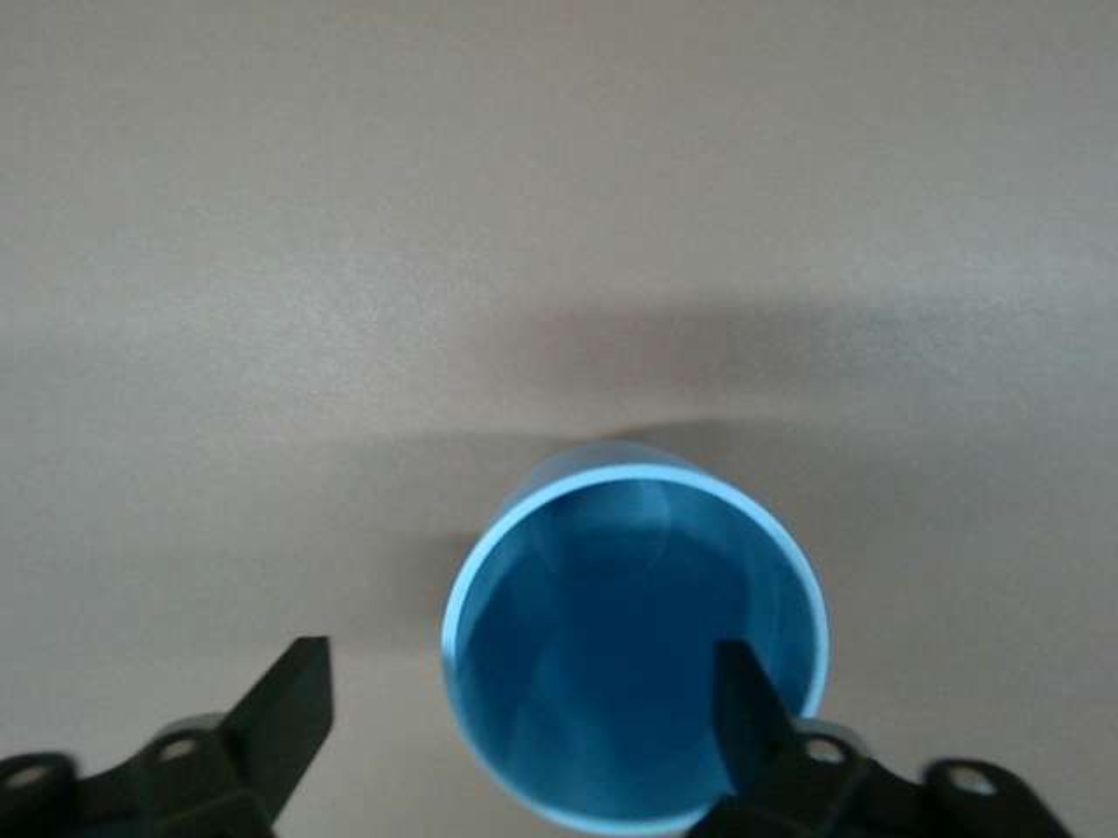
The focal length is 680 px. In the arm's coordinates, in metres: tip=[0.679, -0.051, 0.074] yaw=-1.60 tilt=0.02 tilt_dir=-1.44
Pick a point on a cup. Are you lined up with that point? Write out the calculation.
Cup: at (622, 559)
Going straight down, the gripper lands at: (521, 682)
Error right in the picture ≈ 0.032 m
Error up in the picture ≈ 0.011 m
Picture right, in the arm's axes = (cos(yaw), sin(yaw)) = (cos(-1.60), sin(-1.60)) = (-0.029, -1.000)
Picture up, in the arm's axes = (-sin(yaw), cos(yaw)) = (1.000, -0.029)
Move = error right * picture right + error up * picture up = 0.032 * (-0.029, -1.000) + 0.011 * (1.000, -0.029) = (0.010, -0.032) m
Goal = tip + move = (0.679, -0.051) + (0.010, -0.032) = (0.689, -0.083) m
Length of the move = sqrt(0.010^2 + (-0.032)^2) = 0.034 m
Lined up (within 0.02 m)? 0.034 >= 0.02, so no
